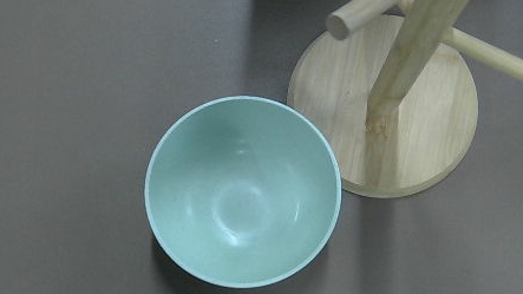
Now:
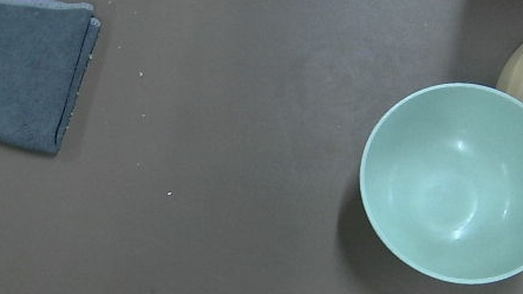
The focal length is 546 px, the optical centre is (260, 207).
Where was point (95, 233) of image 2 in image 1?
out of view
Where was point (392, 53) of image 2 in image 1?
[187, 73]
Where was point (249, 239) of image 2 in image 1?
[68, 272]
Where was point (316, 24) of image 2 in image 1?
[112, 53]
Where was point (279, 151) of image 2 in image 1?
[88, 182]
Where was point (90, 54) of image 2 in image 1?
out of view
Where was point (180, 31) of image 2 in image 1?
out of view
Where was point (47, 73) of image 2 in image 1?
out of view
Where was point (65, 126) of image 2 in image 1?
out of view
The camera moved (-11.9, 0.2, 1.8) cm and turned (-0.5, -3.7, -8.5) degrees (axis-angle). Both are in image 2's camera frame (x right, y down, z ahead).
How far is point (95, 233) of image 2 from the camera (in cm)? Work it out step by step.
Match in image 1: out of view, so can't triangulate
Depth by eye ≈ 42.0 cm
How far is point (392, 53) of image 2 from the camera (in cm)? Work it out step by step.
Match in image 1: (187, 73)
Lens distortion: small
Corrected for the turn = (187, 73) rotated by (0.5, 3.7, 8.5) degrees = (243, 62)
Disparity in x = 243 - 392 = -149 px
Pixels from centre = 243 - 260 = -17 px
Depth = (focal length × move right - pixels from centre × move ahead) / disparity = (546 × (-11.9) - (-17) × 1.8) / (-149) = (-6497.4 - (-30.6)) / (-149) = -6466.8 / (-149) = 43.4 cm
